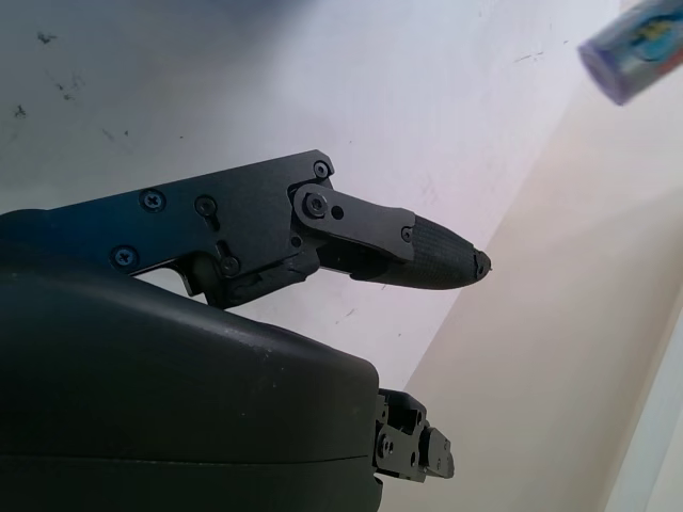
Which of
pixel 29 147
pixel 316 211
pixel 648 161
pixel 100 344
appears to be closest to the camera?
pixel 100 344

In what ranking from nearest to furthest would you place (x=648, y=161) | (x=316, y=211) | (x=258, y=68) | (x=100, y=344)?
(x=100, y=344) < (x=316, y=211) < (x=258, y=68) < (x=648, y=161)

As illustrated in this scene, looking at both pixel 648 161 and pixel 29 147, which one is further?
pixel 648 161

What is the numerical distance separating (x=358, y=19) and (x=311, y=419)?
0.303 m

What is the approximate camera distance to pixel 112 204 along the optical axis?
0.068 m

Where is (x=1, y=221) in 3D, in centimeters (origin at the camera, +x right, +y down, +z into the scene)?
(-5.1, -0.5, 6.1)

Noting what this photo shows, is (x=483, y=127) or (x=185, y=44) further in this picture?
(x=483, y=127)

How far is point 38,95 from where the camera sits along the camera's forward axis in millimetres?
174

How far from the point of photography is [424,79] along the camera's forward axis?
381mm

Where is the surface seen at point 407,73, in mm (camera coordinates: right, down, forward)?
(49, -159, 362)

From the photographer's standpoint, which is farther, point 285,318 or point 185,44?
point 285,318

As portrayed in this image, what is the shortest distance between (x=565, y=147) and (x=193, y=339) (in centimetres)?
66.8

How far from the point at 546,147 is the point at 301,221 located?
2.080ft

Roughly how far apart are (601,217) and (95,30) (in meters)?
0.582

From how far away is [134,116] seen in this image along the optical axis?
0.205 meters

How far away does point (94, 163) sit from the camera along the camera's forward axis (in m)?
0.197

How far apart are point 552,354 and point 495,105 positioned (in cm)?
31.1

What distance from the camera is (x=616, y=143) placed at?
0.583 m

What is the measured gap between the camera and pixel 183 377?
0.193 feet

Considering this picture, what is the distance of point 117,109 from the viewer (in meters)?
0.198

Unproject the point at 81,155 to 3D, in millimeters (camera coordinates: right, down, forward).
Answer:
(-124, -47, 192)

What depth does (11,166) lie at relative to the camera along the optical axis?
174mm

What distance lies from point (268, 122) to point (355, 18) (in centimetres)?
10.6
